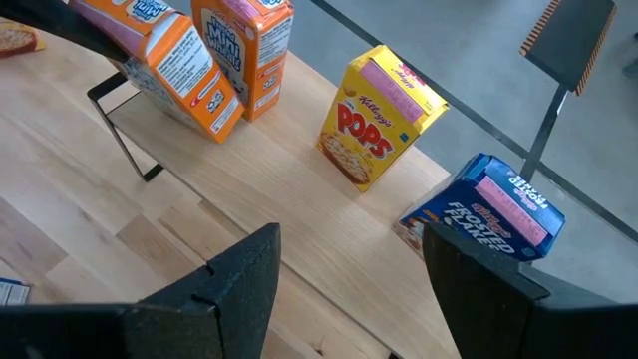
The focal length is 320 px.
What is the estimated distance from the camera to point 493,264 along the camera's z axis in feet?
0.238

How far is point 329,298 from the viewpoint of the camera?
0.284 meters

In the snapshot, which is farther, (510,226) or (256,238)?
(510,226)

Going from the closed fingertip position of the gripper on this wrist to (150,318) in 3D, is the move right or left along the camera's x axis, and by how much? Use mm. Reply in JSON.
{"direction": "left", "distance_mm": 33}

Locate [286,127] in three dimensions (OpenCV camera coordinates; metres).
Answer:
(-0.041, -0.055, 0.341)

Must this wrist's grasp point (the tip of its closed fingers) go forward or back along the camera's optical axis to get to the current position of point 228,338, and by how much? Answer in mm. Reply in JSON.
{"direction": "back", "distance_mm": 44}

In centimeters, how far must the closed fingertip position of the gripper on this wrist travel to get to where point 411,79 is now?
16.4

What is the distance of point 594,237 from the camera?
5.646 feet

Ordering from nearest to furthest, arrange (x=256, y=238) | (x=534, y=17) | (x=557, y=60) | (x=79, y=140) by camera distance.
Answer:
(x=256, y=238)
(x=79, y=140)
(x=557, y=60)
(x=534, y=17)

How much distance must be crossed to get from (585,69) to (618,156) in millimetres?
732

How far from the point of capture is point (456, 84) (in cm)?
194.3

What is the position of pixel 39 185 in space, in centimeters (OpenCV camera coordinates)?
(-35.2, 0.8, 39.3)

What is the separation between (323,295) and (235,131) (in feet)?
0.590

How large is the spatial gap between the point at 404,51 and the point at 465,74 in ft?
1.357

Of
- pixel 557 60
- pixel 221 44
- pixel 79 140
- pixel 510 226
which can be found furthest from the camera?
pixel 557 60

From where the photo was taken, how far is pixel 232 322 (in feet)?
0.219

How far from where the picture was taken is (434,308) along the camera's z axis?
0.988 ft

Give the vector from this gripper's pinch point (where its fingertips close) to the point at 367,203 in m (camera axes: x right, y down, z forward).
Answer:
(0.032, 0.006, 0.220)

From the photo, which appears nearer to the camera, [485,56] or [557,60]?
[485,56]

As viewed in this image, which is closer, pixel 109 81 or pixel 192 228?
pixel 109 81

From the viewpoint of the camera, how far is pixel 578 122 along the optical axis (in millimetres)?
2087

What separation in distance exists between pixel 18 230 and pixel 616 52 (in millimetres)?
3627

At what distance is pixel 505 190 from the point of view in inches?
8.46

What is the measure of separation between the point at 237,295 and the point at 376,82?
19.7 cm

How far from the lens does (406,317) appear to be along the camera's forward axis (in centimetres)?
29.2

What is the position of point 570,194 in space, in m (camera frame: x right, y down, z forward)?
(1.385, 0.086, 1.805)

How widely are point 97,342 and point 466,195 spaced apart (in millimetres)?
228
